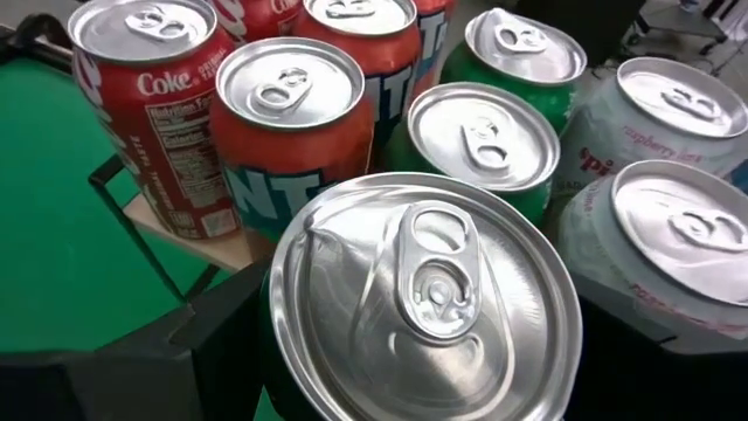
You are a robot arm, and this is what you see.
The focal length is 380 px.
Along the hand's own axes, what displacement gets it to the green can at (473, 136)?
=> Right by 2.4 cm, then up by 3.3 cm, then forward by 3.4 cm.
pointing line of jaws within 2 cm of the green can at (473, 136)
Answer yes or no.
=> No.
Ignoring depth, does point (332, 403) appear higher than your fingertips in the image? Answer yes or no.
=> No.
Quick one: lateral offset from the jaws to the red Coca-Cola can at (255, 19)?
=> Left by 6.7 cm.
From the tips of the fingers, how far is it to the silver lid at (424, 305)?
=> 3.9 cm.
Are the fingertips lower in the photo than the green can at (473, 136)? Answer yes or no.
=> Yes.
